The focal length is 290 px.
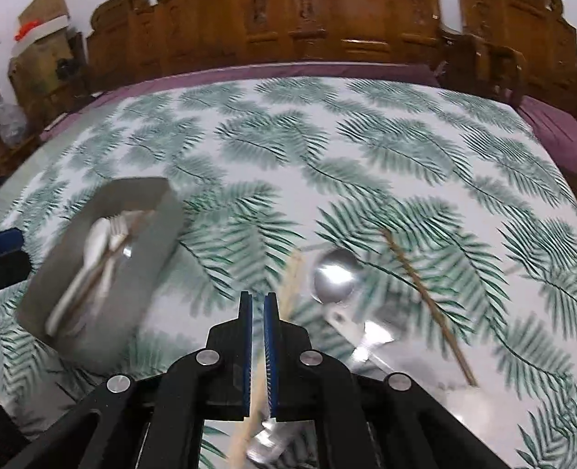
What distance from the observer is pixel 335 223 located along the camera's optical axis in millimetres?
288

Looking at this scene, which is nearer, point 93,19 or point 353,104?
point 353,104

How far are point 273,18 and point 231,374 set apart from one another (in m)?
1.40

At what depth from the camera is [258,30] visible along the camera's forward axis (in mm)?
1078

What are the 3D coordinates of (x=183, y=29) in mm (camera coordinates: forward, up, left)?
(1141, 1092, 522)

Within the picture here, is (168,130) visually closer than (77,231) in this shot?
No

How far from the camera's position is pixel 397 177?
328 mm

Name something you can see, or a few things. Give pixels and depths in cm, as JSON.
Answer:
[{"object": "pale wooden chopstick", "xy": [290, 285], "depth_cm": 24.4}, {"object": "darker thin chopstick", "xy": [428, 304], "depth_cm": 21.6}, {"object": "carved wooden bench", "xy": [350, 22], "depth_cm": 96.0}, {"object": "large metal spoon", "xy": [335, 274], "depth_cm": 22.1}]

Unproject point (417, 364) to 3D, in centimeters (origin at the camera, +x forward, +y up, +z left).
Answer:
(18.4, -9.7, -10.0)

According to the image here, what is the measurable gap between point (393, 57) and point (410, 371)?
4.050ft

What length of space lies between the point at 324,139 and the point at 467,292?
11.21 inches

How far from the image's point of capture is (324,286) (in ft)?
0.73

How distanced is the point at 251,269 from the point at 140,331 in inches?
4.69

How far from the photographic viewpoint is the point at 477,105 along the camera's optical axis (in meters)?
0.47

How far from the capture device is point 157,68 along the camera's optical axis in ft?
4.29

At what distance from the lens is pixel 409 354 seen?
0.19 meters

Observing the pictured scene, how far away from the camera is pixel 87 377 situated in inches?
7.35

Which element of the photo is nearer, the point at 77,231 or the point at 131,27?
the point at 77,231
